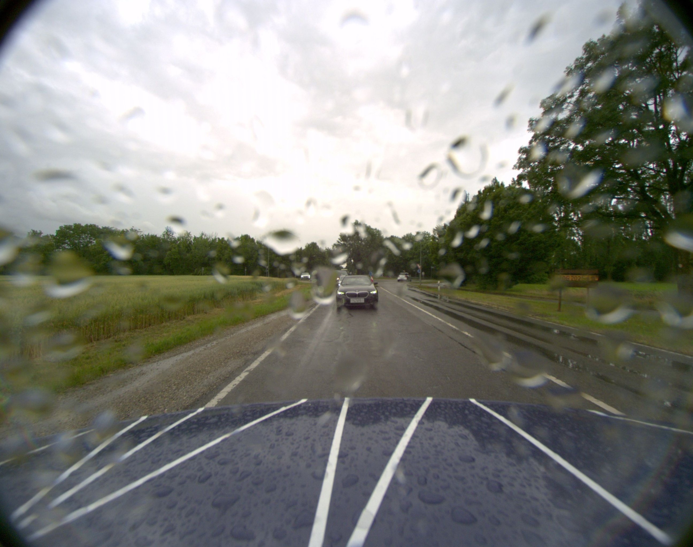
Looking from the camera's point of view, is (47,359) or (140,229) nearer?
(47,359)

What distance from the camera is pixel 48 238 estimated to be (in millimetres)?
74637

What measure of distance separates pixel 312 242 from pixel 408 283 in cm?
4392

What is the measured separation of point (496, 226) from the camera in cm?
2102

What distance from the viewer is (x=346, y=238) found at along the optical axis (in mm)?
49569

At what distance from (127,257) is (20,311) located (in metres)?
77.5

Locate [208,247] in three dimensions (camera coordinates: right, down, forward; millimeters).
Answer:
(-44046, -9148, 76655)

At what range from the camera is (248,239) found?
219ft

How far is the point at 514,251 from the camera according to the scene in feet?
66.7

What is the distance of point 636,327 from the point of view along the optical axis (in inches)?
308

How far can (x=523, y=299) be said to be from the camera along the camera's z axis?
652 inches

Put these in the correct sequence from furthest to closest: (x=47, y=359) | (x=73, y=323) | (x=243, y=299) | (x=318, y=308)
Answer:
(x=243, y=299)
(x=318, y=308)
(x=73, y=323)
(x=47, y=359)

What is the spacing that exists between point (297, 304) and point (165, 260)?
70471mm

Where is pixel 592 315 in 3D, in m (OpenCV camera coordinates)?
(9.84, 1.59, 9.79)

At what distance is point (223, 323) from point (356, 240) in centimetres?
4211

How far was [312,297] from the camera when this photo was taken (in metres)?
15.5

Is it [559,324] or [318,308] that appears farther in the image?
[318,308]

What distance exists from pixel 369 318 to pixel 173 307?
748 cm

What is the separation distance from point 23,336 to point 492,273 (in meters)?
29.4

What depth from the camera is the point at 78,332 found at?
6269 millimetres

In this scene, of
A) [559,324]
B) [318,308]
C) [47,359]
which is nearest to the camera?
[47,359]

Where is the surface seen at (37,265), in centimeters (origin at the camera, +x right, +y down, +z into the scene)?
(-9048, -304, 7100)

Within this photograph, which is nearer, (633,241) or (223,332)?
(223,332)
